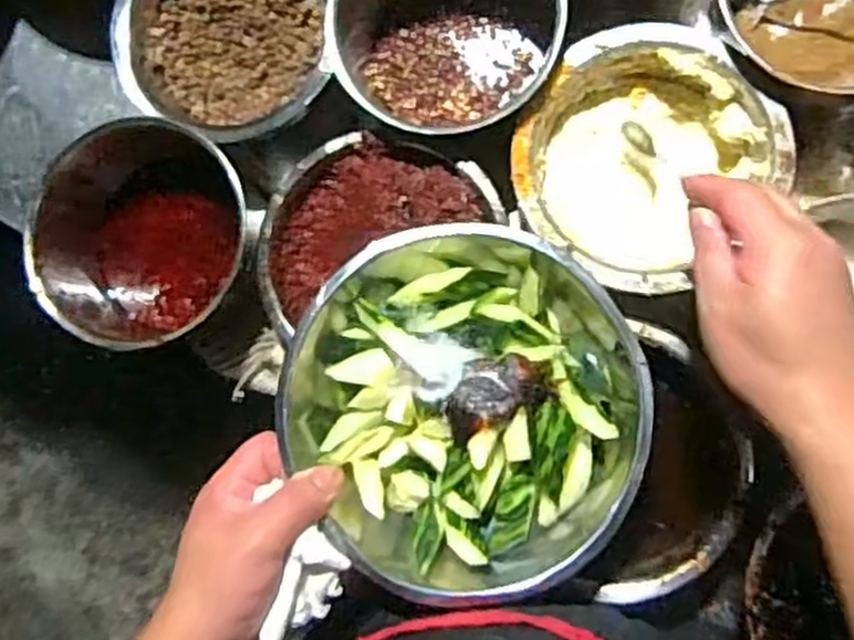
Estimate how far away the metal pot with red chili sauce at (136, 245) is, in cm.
60.2
